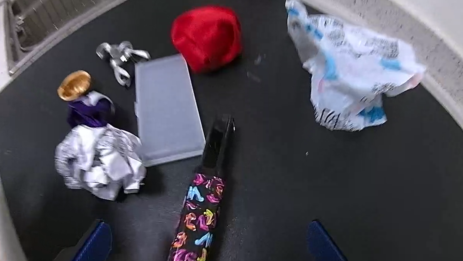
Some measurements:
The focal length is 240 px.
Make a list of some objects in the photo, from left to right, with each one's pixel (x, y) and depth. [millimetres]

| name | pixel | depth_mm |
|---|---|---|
| crumpled white paper | [102, 161] | 141 |
| silver metal faucet handle | [117, 55] | 228 |
| translucent plastic box | [170, 128] | 183 |
| red cloth | [208, 38] | 184 |

